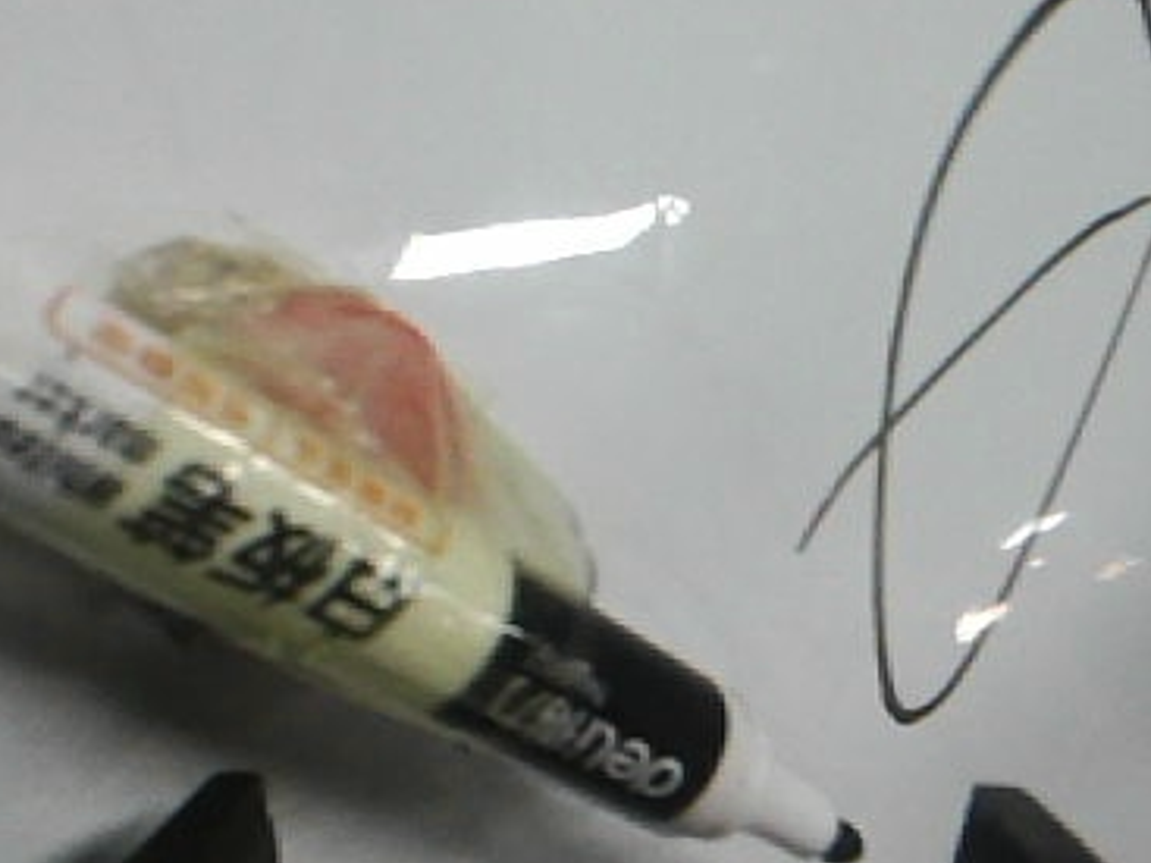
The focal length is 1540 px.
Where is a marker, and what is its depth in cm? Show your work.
Position in the image: (83, 425)
Edges: (142, 593), (262, 390)
Size in pixels = sqrt((262 - 142)^2 + (593 - 390)^2) = 236 px
Real size ≈ 1.6 cm
Distance = focal length * real size / size in pixels = 1540 * 1.6 / 236 = 10.4 cm
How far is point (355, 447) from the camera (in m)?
0.114
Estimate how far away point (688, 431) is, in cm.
16.3
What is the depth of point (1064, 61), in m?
0.196
